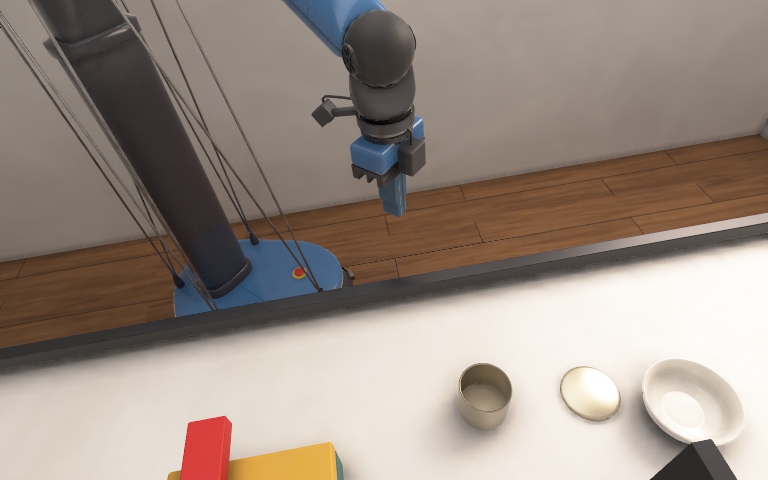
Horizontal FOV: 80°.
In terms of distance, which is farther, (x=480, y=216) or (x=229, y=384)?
(x=480, y=216)

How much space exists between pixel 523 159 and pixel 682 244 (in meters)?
1.482

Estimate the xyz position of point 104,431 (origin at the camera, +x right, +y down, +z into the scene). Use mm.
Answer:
(-352, 241, 574)

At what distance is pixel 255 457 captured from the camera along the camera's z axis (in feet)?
1.529

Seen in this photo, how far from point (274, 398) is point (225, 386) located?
7.2cm

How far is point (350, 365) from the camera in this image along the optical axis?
0.606m

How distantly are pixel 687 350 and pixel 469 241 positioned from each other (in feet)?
4.328

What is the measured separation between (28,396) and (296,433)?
38.3 cm

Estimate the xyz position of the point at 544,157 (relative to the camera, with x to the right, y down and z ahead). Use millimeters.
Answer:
(740, -380, 2100)

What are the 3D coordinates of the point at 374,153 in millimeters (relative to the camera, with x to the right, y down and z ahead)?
(-11, -100, 526)

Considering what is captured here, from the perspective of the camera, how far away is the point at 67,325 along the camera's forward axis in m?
1.778

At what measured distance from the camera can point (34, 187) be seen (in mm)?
1809

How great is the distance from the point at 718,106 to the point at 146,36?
2.339 m

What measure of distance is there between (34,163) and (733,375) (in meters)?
2.166

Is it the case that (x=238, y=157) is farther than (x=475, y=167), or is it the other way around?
(x=475, y=167)

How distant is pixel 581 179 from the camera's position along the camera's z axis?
2088 millimetres

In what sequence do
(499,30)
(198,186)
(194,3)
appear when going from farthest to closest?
(499,30)
(194,3)
(198,186)

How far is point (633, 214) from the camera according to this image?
1912mm

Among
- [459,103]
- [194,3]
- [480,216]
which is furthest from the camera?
[480,216]

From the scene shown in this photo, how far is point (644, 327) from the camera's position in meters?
0.605

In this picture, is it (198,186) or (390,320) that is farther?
(198,186)

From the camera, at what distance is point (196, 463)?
0.443 meters

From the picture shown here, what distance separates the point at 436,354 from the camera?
0.606 m
